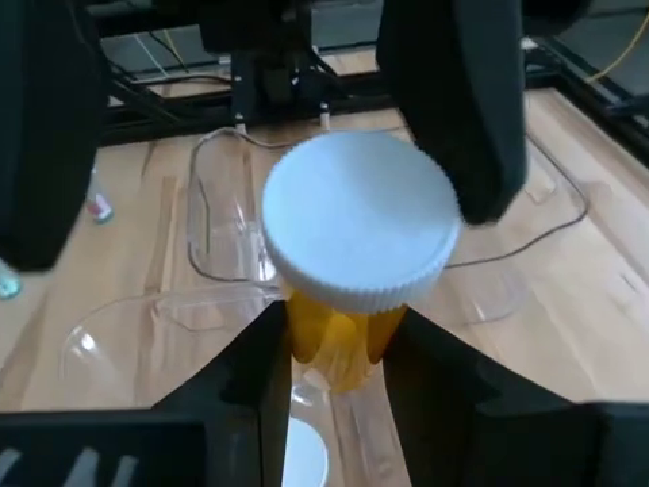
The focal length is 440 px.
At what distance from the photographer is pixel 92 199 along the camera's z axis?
430 millimetres

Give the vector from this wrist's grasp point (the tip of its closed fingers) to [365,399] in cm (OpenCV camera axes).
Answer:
(2.4, 8.9, 19.4)

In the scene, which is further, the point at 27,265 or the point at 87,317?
the point at 87,317

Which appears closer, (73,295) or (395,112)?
(73,295)

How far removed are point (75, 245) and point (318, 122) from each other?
31.8 centimetres

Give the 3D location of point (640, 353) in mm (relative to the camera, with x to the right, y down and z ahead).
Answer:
(224, 79, 323)

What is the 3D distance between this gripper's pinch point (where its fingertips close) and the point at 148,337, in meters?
0.282

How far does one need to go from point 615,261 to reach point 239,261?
1.062 feet

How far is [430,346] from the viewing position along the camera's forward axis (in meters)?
0.079

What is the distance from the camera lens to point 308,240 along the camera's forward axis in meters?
0.065

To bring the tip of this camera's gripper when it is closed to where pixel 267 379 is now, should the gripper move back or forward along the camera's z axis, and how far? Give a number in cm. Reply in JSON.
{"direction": "back", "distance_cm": 4.3}

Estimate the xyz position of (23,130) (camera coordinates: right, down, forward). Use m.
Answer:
(-0.042, -0.016, 0.059)

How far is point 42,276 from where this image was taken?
1.296ft

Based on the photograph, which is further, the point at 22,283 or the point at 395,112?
the point at 395,112

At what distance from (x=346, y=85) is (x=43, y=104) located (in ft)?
1.852

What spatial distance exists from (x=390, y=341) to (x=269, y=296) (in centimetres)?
28.4

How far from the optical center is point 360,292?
6.3cm

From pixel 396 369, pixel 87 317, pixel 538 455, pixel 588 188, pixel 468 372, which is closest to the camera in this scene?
pixel 538 455

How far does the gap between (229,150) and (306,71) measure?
0.159 metres

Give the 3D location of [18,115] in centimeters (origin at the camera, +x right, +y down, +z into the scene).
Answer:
(-4.3, -1.8, 5.8)

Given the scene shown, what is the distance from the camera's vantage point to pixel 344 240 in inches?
2.58

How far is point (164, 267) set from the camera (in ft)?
1.302

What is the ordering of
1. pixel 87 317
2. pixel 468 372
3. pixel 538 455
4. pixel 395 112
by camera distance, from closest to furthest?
pixel 538 455 < pixel 468 372 < pixel 87 317 < pixel 395 112

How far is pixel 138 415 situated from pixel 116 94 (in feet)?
1.854

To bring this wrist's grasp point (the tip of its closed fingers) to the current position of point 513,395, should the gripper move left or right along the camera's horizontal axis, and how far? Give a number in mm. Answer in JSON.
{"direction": "right", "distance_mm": 22}

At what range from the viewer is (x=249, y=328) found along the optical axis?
0.288 feet

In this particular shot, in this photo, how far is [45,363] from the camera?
329 millimetres
